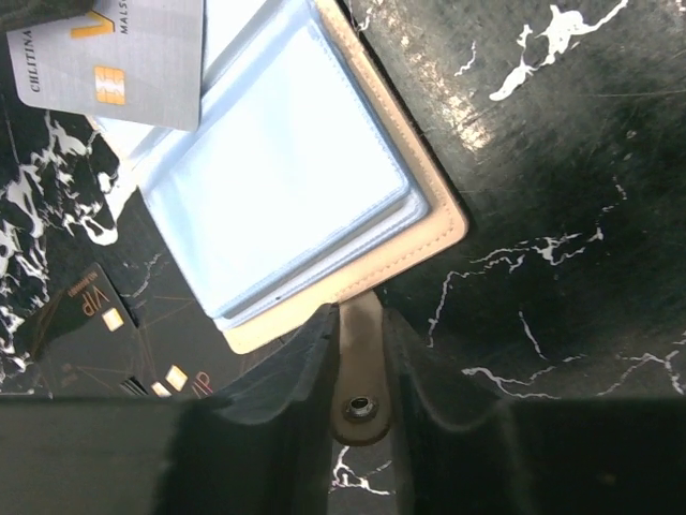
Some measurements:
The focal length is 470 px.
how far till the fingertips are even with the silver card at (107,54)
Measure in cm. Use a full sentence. Along the tool axis, the silver card at (107,54) sits beyond the tool tip by 5.7 centimeters.
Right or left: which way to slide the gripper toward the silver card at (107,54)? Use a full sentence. The side of the gripper that the silver card at (107,54) is on is the left.
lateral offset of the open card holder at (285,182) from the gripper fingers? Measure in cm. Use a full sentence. To be in line with the open card holder at (285,182), the fingertips should slide 2.3 centimeters left.
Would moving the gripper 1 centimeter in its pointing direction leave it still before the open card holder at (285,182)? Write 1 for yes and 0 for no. 1
